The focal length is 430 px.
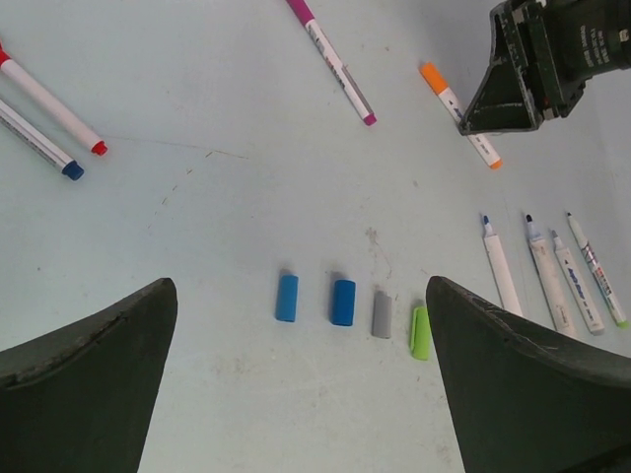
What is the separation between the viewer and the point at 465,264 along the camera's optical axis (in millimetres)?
373

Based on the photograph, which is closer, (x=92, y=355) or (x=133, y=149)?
(x=92, y=355)

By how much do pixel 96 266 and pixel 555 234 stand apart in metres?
0.421

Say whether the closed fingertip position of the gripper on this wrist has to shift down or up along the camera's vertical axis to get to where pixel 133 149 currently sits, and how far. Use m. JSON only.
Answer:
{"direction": "up", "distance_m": 0.074}

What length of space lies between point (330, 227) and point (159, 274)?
0.420ft

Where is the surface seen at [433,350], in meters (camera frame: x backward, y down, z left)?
(-0.333, 0.089, -0.092)

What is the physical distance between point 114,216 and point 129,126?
0.062 metres

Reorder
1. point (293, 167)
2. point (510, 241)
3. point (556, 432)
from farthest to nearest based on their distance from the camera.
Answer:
point (510, 241)
point (293, 167)
point (556, 432)

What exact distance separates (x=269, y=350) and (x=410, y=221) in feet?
0.532

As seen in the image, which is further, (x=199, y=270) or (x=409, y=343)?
(x=409, y=343)

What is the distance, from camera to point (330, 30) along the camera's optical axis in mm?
373

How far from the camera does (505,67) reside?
342 mm

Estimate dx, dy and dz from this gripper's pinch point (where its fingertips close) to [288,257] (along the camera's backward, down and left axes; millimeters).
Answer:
(-149, -3, 14)

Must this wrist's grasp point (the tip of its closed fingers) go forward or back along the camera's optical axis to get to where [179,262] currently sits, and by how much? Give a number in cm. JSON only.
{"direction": "forward", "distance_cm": 11.5}

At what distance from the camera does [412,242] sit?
1.157 feet

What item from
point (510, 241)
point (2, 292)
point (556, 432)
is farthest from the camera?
point (510, 241)

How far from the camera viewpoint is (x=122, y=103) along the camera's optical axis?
0.896 ft

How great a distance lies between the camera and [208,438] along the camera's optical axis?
24.6 cm

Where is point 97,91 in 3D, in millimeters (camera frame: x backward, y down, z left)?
(-268, -93, 140)

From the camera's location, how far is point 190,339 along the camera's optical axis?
10.06 inches

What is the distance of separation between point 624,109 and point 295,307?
568mm

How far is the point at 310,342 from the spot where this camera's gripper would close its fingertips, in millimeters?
151

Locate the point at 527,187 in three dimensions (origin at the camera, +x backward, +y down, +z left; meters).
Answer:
(-0.440, -0.050, -0.220)

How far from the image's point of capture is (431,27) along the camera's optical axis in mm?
437

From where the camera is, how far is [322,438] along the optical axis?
0.277m

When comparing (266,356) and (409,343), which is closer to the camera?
(266,356)

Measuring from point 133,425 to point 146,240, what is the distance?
165 millimetres
